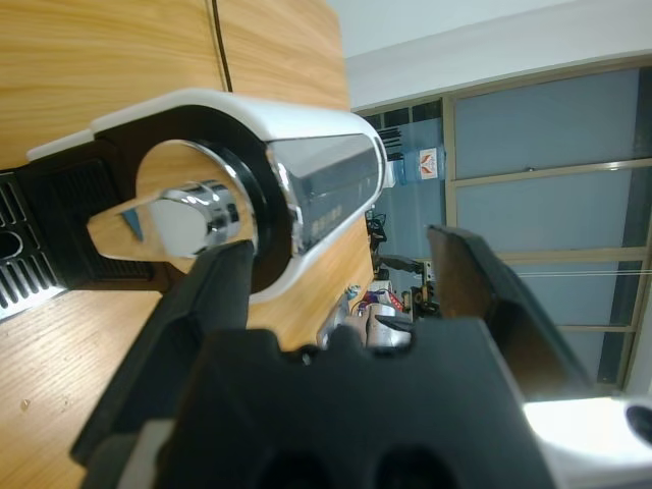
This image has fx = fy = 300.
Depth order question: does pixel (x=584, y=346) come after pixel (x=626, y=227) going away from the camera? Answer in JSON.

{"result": true}

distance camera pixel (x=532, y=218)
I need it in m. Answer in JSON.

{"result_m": 2.34}

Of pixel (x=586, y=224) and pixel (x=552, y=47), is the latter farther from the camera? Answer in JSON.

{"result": false}

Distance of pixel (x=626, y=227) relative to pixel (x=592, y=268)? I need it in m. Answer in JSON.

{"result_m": 0.37}

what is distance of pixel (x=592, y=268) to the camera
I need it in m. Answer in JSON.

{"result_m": 2.35}

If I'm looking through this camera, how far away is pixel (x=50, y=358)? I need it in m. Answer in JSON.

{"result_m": 0.22}

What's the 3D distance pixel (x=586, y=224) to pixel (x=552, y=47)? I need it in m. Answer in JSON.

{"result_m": 1.25}

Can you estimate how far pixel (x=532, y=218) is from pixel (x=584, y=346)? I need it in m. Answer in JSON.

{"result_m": 1.26}

